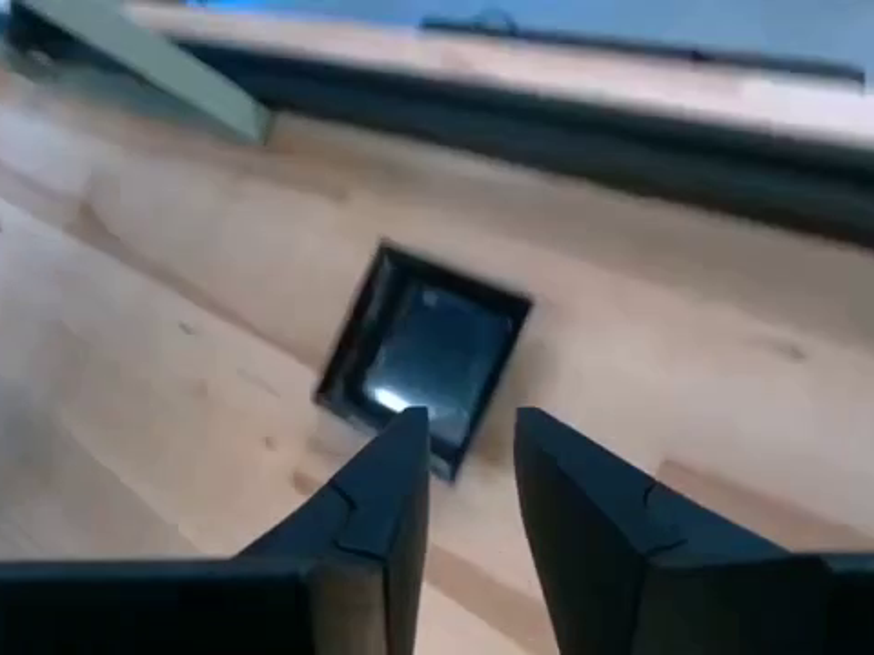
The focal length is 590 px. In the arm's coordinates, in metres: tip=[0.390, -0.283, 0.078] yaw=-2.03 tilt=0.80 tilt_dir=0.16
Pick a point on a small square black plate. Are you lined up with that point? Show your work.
Small square black plate: at (426, 355)
Going straight down, the gripper lands at: (597, 451)
Error right in the picture ~ -0.052 m
Error up in the picture ~ 0.033 m
Picture right, in the arm's axes = (cos(yaw), sin(yaw)) = (cos(-2.03), sin(-2.03)) = (-0.443, -0.896)
Picture up, in the arm's axes = (-sin(yaw), cos(yaw)) = (0.896, -0.443)
Move = error right * picture right + error up * picture up = -0.052 * (-0.443, -0.896) + 0.033 * (0.896, -0.443) = (0.053, 0.032) m
Target = tip + move = (0.390, -0.283) + (0.053, 0.032) = (0.443, -0.251) m
Distance to move = sqrt(0.053**2 + 0.032**2) = 0.062 m
Lined up (within 0.02 m)? 0.062 >= 0.02, so no
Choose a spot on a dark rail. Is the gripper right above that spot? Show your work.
Dark rail: at (594, 126)
Going straight down, the gripper lands at: (597, 451)
Error right in the picture ~ 0.012 m
Error up in the picture ~ 0.098 m
Picture right, in the arm's axes = (cos(yaw), sin(yaw)) = (cos(-2.03), sin(-2.03)) = (-0.443, -0.896)
Picture up, in the arm's axes = (-sin(yaw), cos(yaw)) = (0.896, -0.443)
Move = error right * picture right + error up * picture up = 0.012 * (-0.443, -0.896) + 0.098 * (0.896, -0.443) = (0.082, -0.054) m
Target = tip + move = (0.390, -0.283) + (0.082, -0.054) = (0.472, -0.337) m
Distance to move = sqrt(0.082**2 + (-0.054)**2) = 0.098 m
Lined up (within 0.02 m)? 0.098 >= 0.02, so no
